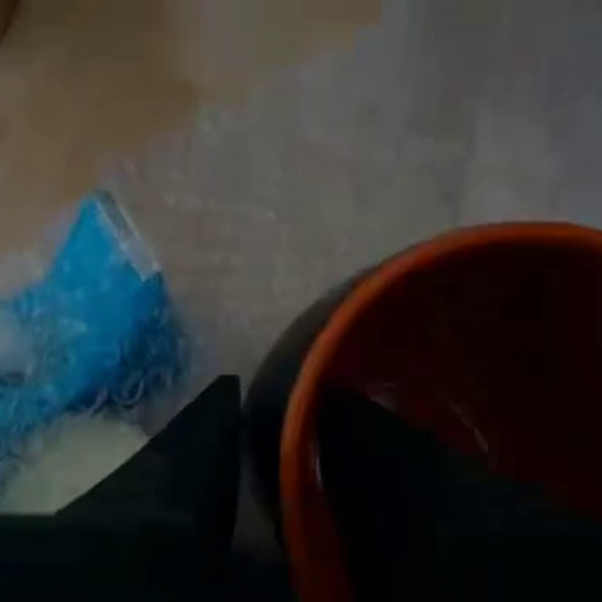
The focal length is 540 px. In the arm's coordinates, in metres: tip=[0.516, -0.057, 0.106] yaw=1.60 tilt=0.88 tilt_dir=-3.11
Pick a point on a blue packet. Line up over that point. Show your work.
Blue packet: pixel (4, 385)
Spot straight below the gripper: (275, 400)
Offset right in the image ~ -0.075 m
Offset up in the image ~ 0.020 m
Image right, in the arm's axes = (cos(yaw), sin(yaw)) = (cos(1.60), sin(1.60)) = (-0.029, 1.000)
Image up, in the arm's axes = (-sin(yaw), cos(yaw)) = (-1.000, -0.029)
Move = offset right * image right + offset up * image up = -0.075 * (-0.029, 1.000) + 0.020 * (-1.000, -0.029) = (-0.018, -0.076) m
New position = tip + move = (0.516, -0.057) + (-0.018, -0.076) = (0.498, -0.133) m
Length of the move = sqrt((-0.018)**2 + (-0.076)**2) = 0.078 m
Lined up before the move (within 0.02 m)? 0.078 >= 0.02, so no
